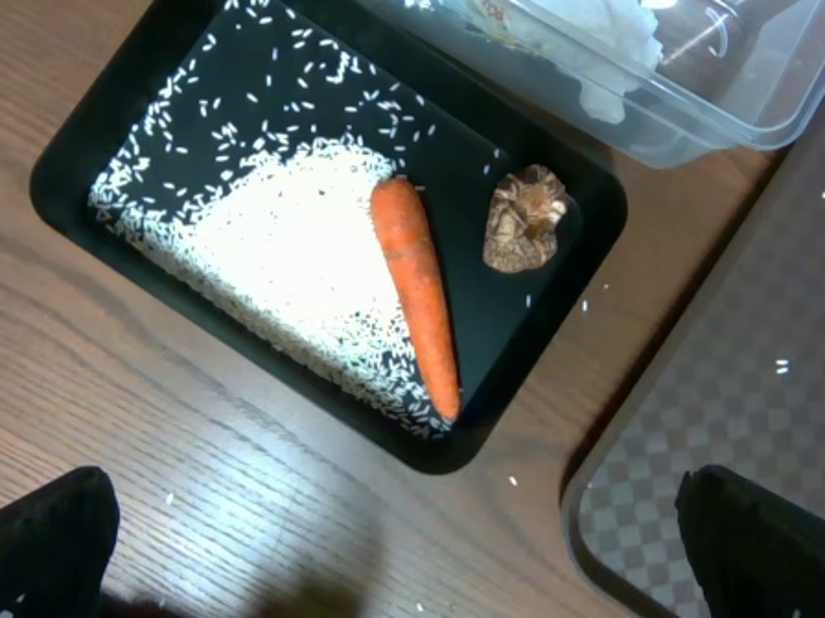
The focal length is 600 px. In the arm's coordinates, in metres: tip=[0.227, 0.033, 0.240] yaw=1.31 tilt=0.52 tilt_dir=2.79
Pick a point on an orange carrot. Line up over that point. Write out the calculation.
Orange carrot: at (417, 297)
Going straight down, the gripper lands at: (376, 373)
Offset right in the picture ≈ 0.022 m
Offset up in the picture ≈ 0.043 m
Picture right, in the arm's axes = (cos(yaw), sin(yaw)) = (cos(1.31), sin(1.31)) = (0.258, 0.966)
Picture up, in the arm's axes = (-sin(yaw), cos(yaw)) = (-0.966, 0.258)
Move = offset right · picture right + offset up · picture up = 0.022 · (0.258, 0.966) + 0.043 · (-0.966, 0.258) = (-0.036, 0.032) m
Goal = tip + move = (0.227, 0.033) + (-0.036, 0.032) = (0.191, 0.065) m
Distance to move = √((-0.036)² + 0.032²) = 0.048 m
Lined up before moving (within 0.02 m)? 0.048 ≥ 0.02, so no
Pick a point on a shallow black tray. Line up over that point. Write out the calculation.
Shallow black tray: at (87, 168)
Going straight down, the gripper lands at: (376, 373)
Offset right in the picture ≈ -0.165 m
Offset up in the picture ≈ 0.114 m
Picture right, in the arm's axes = (cos(yaw), sin(yaw)) = (cos(1.31), sin(1.31)) = (0.258, 0.966)
Picture up, in the arm's axes = (-sin(yaw), cos(yaw)) = (-0.966, 0.258)
Move = offset right · picture right + offset up · picture up = -0.165 · (0.258, 0.966) + 0.114 · (-0.966, 0.258) = (-0.153, -0.130) m
Goal = tip + move = (0.227, 0.033) + (-0.153, -0.130) = (0.074, -0.097) m
Distance to move = √((-0.153)² + (-0.130)²) = 0.201 m
Lined up before moving (within 0.02 m)? 0.201 ≥ 0.02, so no
